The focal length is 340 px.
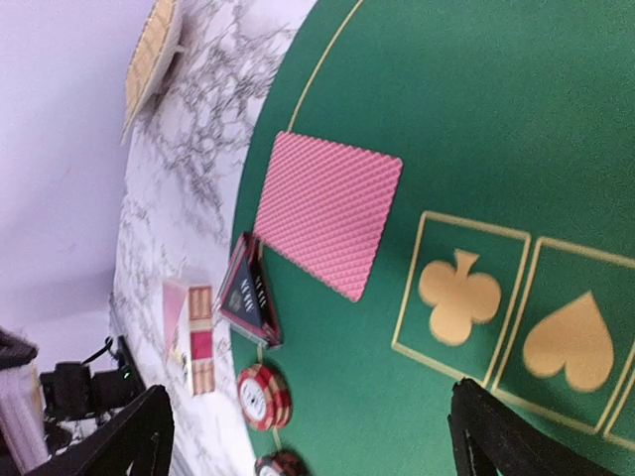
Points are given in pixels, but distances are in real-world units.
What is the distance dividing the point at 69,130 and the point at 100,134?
0.183ft

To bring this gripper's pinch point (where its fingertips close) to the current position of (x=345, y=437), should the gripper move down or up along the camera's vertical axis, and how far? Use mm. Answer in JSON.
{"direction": "down", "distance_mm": 48}

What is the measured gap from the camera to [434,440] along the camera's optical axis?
114mm

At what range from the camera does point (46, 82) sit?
0.39 m

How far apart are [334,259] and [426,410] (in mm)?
78

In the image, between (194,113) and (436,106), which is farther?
(194,113)

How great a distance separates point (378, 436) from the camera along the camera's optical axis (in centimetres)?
13.4

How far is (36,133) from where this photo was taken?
407mm

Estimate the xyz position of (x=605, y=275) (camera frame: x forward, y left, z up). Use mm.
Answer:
(75, -89, -12)

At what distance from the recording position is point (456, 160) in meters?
0.12

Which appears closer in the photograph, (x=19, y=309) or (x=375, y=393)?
(x=375, y=393)

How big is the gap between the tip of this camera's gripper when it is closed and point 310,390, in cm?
8.0

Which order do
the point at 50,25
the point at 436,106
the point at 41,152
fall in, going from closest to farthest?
1. the point at 436,106
2. the point at 50,25
3. the point at 41,152

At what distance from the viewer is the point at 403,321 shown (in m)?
0.13

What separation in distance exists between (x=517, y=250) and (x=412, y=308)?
47 mm

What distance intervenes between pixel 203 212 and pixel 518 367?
24.1cm

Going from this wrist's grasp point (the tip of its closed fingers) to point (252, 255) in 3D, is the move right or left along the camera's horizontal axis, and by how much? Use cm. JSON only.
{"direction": "left", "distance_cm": 3.5}

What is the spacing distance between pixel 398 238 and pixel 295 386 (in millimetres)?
102

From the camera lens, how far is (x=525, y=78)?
0.307 ft

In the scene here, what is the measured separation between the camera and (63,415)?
335 mm

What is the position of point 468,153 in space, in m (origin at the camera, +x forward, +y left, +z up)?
(0.111, -0.057, 0.030)

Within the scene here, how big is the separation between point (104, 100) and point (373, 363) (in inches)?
22.21

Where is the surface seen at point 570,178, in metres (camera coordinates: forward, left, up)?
(0.085, -0.082, 0.018)

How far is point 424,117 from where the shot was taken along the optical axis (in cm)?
12.5

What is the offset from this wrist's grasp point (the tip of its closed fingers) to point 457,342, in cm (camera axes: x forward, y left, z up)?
(1.9, -5.3, 1.3)

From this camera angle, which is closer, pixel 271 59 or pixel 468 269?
pixel 468 269

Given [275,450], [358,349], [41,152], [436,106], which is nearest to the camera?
[436,106]
